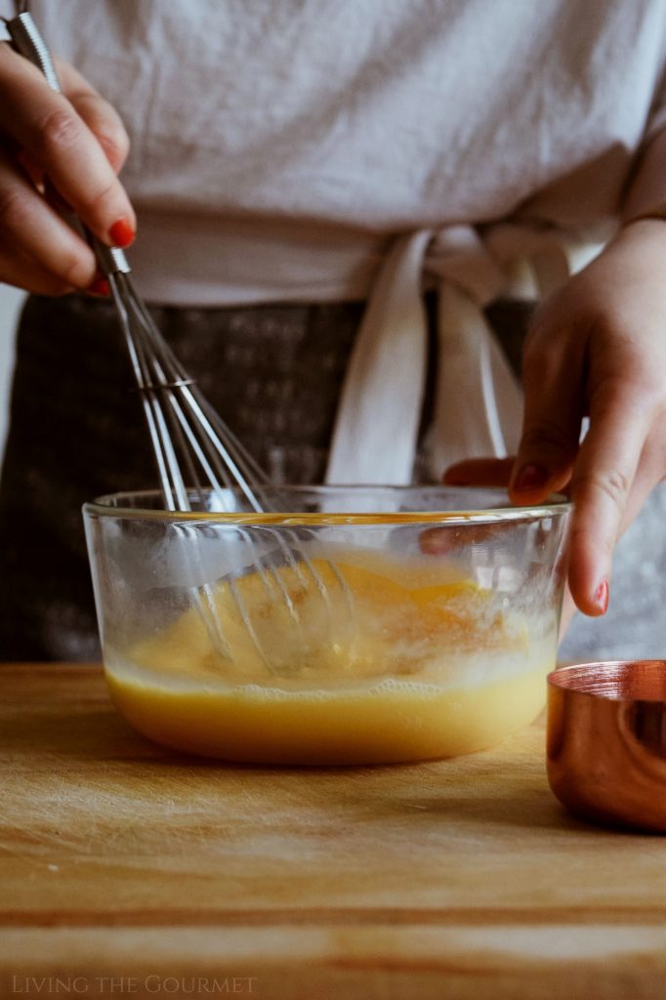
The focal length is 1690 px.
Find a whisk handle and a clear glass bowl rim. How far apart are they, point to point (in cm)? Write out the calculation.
Whisk handle: at (45, 64), depth ≈ 62.8 cm
Clear glass bowl rim: at (331, 516), depth ≈ 52.2 cm
Offset in the image plane ≈ 19.8 cm
Depth offset = 62.8 − 52.2 = 10.6 cm
Distance = √(offset in the image plane² + depth offset²) = √(19.8² + 10.6²) = 22.5 cm
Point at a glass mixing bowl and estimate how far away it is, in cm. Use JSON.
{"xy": [328, 622], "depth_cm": 52.8}
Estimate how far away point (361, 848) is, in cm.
46.9
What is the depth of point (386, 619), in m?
0.53
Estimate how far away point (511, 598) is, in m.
0.55
